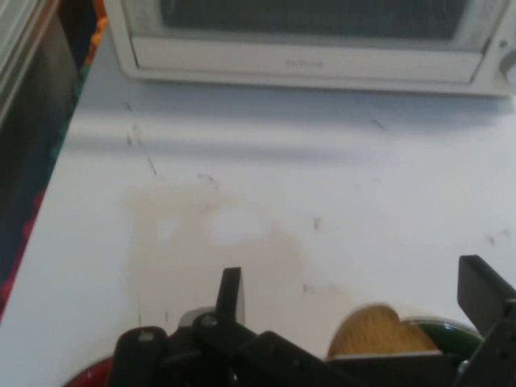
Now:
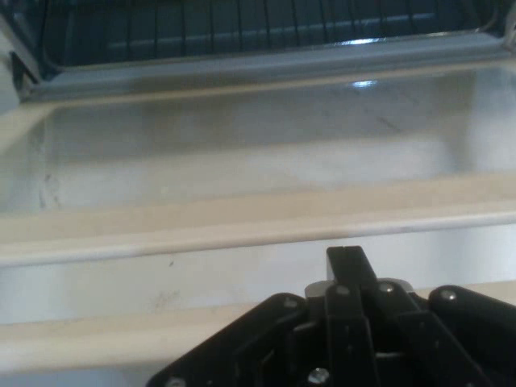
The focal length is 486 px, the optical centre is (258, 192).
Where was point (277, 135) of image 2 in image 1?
[294, 116]
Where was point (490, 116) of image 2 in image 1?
[443, 124]
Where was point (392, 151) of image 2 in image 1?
[373, 136]
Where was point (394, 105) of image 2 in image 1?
[378, 109]
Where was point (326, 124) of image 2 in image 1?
[330, 114]
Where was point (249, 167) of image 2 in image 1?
[272, 132]
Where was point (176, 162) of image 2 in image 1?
[222, 122]
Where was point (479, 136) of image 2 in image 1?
[434, 135]
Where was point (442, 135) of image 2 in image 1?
[409, 131]
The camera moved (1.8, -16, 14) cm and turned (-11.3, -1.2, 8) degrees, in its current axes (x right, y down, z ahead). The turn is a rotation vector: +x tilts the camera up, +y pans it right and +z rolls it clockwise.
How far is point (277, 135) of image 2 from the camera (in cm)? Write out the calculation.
Same point in image 1: (294, 116)
Lens distortion: small
Corrected for the turn = (294, 116) rotated by (11.3, 1.2, -8) degrees = (288, 8)
Shift in y = 8 − 135 = -127 px
Pixels from centre = 8 − 192 = -184 px
Depth = (focal length × move down − pixels from centre × move ahead) / shift = (486 × (-16) − (-184) × 14) / (-127) = (-7776 − (-2576)) / (-127) = -5200 / (-127) = 40.9 cm
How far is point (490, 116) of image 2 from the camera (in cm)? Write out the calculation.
Same point in image 1: (443, 124)
Lens distortion: small
Corrected for the turn = (443, 124) rotated by (11.3, 1.2, -8) degrees = (446, -7)
Shift in y = -7 − 116 = -123 px
Pixels from centre = -7 − 192 = -199 px
Depth = (focal length × move down − pixels from centre × move ahead) / shift = (486 × (-16) − (-199) × 14) / (-123) = (-7776 − (-2786)) / (-123) = -4990 / (-123) = 40.6 cm
